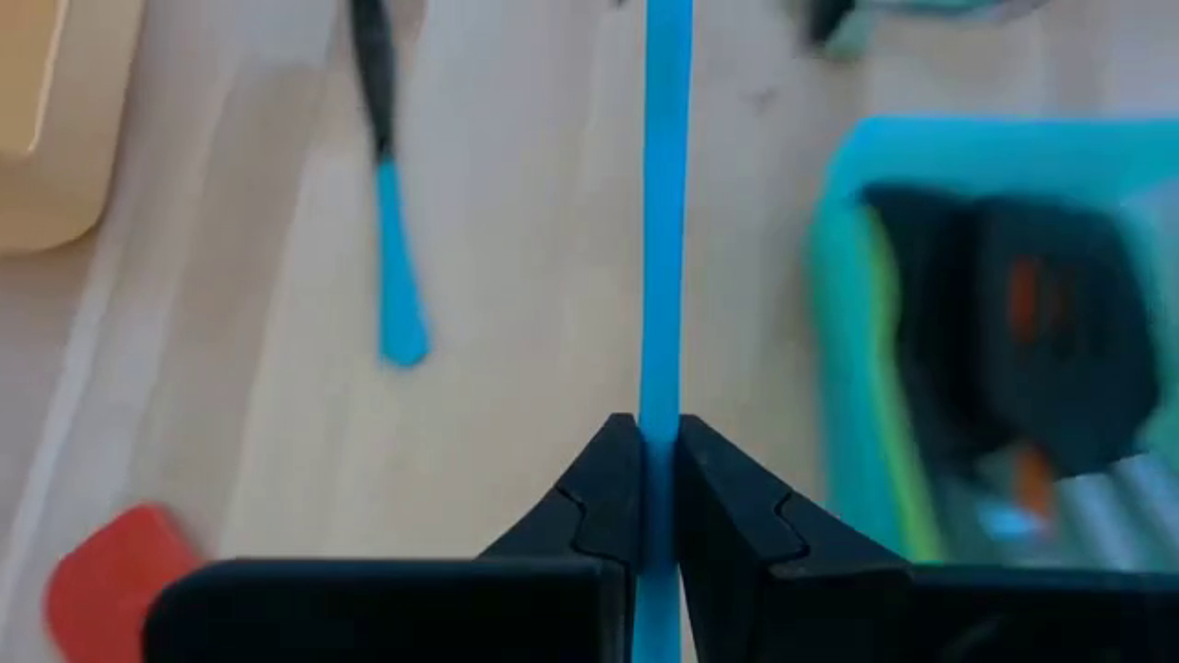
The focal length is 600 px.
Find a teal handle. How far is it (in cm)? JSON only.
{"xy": [402, 341], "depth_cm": 28.2}
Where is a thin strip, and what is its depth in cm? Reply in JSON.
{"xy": [669, 229], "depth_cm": 9.8}
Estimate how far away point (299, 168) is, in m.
0.301
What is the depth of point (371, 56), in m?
0.312
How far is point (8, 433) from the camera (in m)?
0.275
